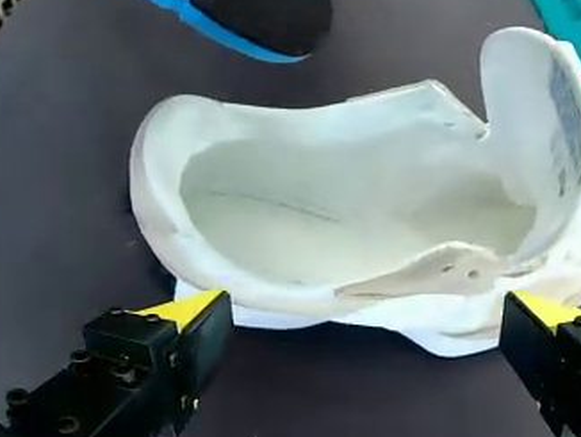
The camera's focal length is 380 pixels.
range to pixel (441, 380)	19.8 centimetres
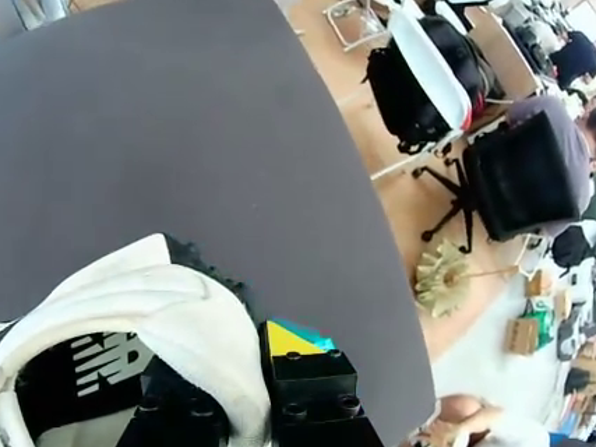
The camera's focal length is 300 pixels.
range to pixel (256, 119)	42.9 centimetres
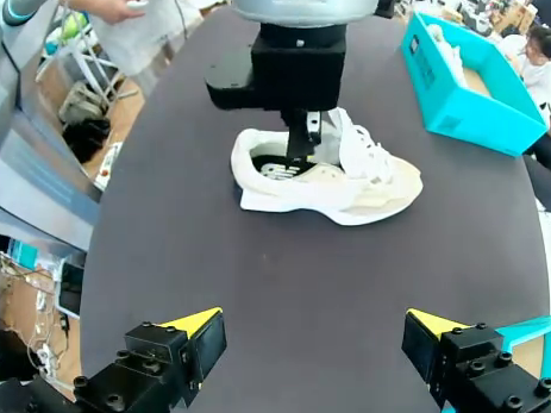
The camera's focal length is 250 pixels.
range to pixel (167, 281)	35.3 centimetres
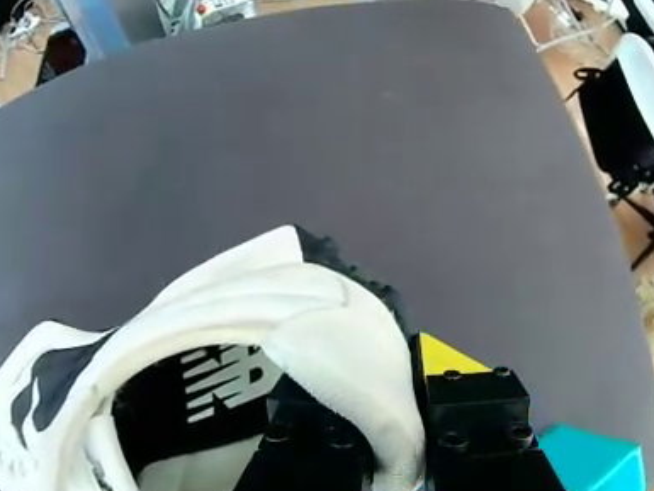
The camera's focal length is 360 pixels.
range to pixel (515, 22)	46.8 centimetres
